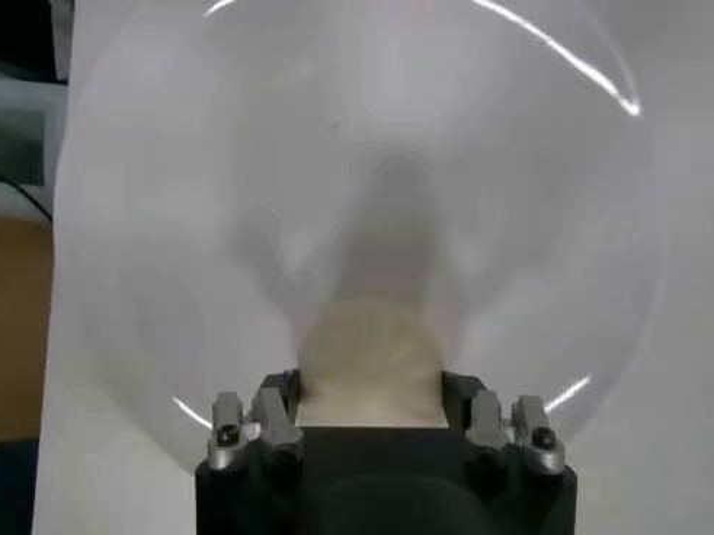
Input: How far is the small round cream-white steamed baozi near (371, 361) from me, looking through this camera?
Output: The small round cream-white steamed baozi near (371, 361) sits about 22.7 cm away.
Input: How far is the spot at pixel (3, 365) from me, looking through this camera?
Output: The spot at pixel (3, 365) sits about 102.2 cm away.
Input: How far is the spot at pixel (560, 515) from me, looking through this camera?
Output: The spot at pixel (560, 515) sits about 13.3 cm away.
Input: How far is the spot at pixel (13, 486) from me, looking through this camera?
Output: The spot at pixel (13, 486) sits about 79.8 cm away.
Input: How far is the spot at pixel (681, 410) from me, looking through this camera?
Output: The spot at pixel (681, 410) sits about 28.0 cm away.
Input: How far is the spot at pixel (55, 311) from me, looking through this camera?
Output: The spot at pixel (55, 311) sits about 26.6 cm away.
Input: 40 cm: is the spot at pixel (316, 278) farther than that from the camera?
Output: No
